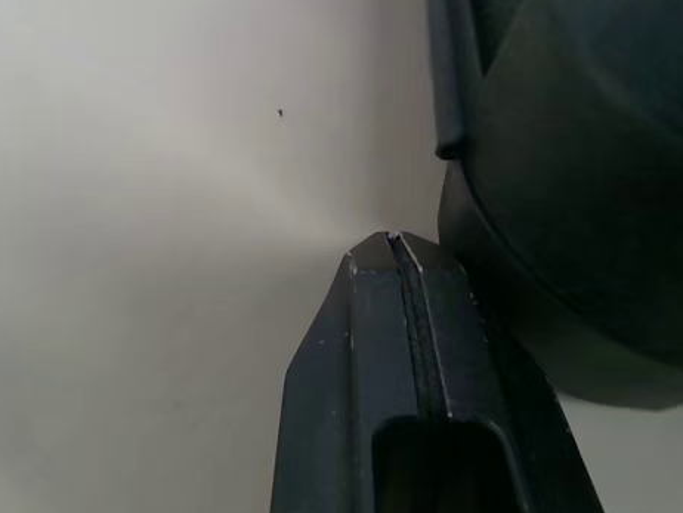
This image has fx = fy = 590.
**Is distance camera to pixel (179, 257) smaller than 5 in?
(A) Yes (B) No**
(A) Yes

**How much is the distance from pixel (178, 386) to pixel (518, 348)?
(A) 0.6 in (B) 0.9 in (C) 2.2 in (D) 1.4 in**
(C) 2.2 in

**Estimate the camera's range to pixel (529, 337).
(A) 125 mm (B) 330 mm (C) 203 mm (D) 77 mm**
(D) 77 mm

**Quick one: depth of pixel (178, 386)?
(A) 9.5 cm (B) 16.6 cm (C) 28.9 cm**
(A) 9.5 cm

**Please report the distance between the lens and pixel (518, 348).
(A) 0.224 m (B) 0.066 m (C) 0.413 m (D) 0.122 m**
(B) 0.066 m

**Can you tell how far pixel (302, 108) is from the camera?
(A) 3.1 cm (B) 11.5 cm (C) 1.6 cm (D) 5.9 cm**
(B) 11.5 cm

